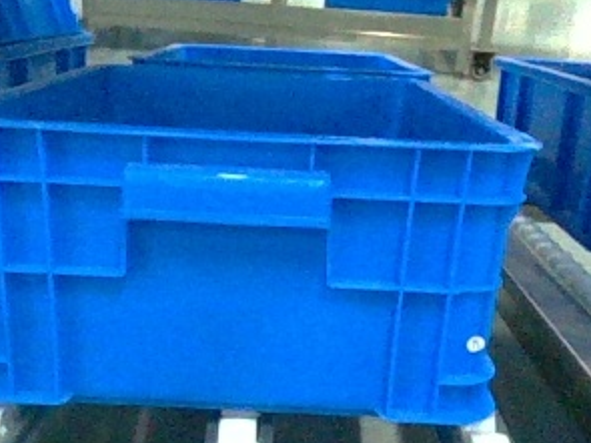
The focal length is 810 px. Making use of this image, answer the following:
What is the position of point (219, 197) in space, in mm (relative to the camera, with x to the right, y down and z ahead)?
(-37, -11, 398)

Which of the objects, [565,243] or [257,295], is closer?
[257,295]

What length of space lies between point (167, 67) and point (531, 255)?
0.401 metres

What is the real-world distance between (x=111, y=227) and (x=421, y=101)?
402 millimetres

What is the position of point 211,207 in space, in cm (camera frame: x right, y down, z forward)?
(-4.1, -0.6, 40.0)

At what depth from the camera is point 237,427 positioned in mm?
459

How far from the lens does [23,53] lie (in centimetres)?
85.2

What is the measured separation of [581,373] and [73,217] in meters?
0.319

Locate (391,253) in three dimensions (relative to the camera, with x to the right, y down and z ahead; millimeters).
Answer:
(51, 18, 428)

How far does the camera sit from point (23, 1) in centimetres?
99.6

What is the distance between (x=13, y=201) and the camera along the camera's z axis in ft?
1.391

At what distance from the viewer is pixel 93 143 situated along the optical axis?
410 mm

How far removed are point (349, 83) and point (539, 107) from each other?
0.328 meters

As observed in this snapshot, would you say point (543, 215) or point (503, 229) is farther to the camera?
point (543, 215)

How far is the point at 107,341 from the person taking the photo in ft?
1.461

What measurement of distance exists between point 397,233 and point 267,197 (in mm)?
74

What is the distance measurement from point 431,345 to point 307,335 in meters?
0.070

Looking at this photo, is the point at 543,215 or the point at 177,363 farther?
the point at 543,215

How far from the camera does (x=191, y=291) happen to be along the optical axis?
1.429 ft

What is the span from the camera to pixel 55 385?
0.449m

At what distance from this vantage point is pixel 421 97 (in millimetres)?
742
